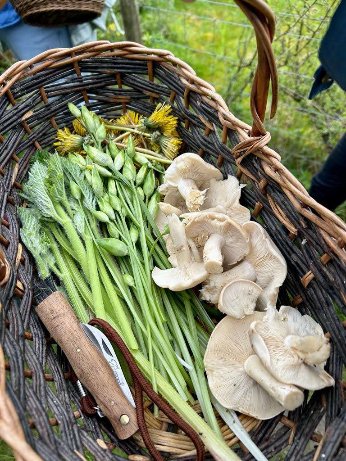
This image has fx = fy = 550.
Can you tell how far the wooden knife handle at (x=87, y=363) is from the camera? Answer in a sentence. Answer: Measured from the camera, the wooden knife handle at (x=87, y=363) is 410 millimeters away.
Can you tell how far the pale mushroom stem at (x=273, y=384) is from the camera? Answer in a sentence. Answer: Measured from the camera, the pale mushroom stem at (x=273, y=384) is 382 millimeters away.
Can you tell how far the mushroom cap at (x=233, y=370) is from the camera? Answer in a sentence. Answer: Measured from the camera, the mushroom cap at (x=233, y=370) is 413 millimeters away.
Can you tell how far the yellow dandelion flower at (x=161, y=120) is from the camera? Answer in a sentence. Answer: Measured from the camera, the yellow dandelion flower at (x=161, y=120) is 521 millimeters away.
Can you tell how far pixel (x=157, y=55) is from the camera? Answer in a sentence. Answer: Measured from the camera, pixel (x=157, y=55) is 525 millimeters away.
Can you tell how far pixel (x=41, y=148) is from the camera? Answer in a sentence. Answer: Measured from the camera, pixel (x=41, y=148) is 534 millimeters away.
